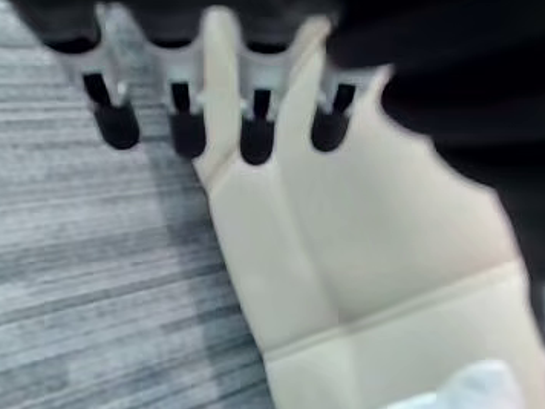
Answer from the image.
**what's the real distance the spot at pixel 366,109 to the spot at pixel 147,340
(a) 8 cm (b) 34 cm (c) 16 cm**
b

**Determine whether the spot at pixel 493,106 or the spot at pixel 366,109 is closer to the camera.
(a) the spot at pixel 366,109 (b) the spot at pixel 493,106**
b

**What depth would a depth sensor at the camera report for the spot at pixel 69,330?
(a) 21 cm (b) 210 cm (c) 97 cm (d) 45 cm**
d

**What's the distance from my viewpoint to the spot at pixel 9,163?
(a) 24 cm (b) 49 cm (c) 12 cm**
b

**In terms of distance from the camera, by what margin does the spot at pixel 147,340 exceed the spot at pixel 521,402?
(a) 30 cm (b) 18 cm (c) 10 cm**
a

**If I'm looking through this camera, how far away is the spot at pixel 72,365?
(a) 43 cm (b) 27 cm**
a

